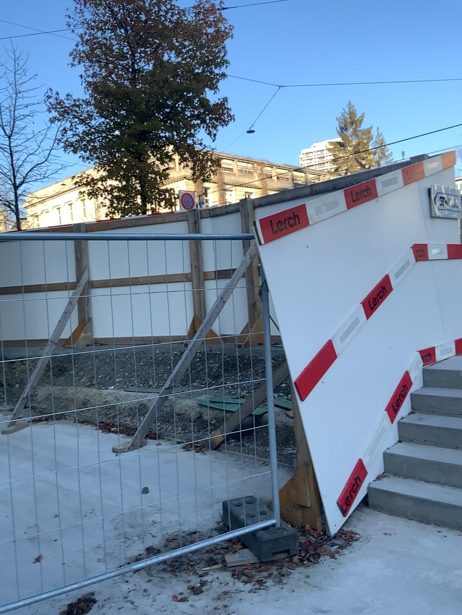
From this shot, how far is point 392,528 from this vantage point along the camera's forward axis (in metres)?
3.40

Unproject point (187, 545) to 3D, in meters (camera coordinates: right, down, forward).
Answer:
(-0.25, 1.43, 2.98)

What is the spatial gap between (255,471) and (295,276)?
219 cm

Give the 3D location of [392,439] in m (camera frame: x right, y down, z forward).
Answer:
(1.29, 1.10, 4.06)

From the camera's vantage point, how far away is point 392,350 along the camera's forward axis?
436 centimetres

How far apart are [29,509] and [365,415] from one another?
2.73 meters

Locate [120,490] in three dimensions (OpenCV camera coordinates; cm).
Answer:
(-94, 162, 439)

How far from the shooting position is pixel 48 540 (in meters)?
3.53

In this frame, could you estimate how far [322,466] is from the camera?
136 inches

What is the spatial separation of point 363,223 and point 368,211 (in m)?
0.12

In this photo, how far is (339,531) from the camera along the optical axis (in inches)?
131

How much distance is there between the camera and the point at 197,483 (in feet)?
14.5

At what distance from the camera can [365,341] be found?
13.1 feet

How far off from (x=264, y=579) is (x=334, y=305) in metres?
1.81

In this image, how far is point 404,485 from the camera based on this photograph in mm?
3596

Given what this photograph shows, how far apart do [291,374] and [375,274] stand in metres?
1.43

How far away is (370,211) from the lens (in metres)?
4.11

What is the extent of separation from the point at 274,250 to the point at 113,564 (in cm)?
220
